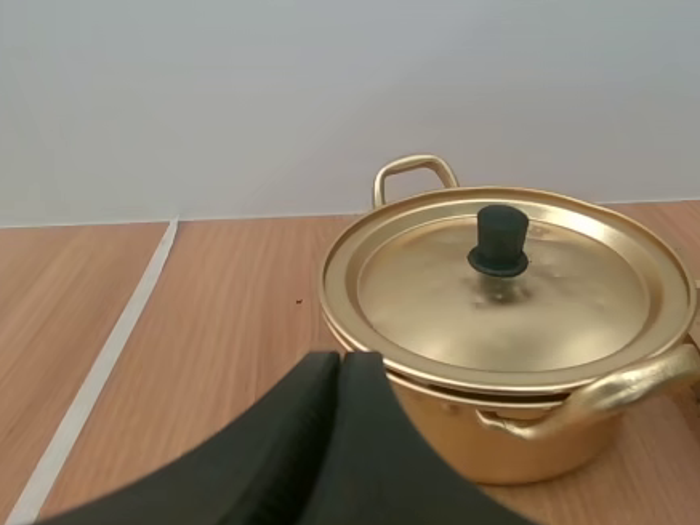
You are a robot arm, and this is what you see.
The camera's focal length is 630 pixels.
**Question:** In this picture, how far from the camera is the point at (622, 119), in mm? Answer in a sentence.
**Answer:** In camera coordinates, the point at (622, 119) has a depth of 455 mm.

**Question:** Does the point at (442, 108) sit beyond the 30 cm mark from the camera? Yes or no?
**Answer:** yes

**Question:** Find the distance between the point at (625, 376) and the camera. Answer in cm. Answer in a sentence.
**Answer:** The depth of the point at (625, 376) is 20.5 cm.

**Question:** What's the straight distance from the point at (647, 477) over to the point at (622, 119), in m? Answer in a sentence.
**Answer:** The vector from the point at (647, 477) to the point at (622, 119) has a length of 0.284 m.

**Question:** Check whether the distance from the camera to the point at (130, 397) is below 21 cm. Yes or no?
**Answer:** no

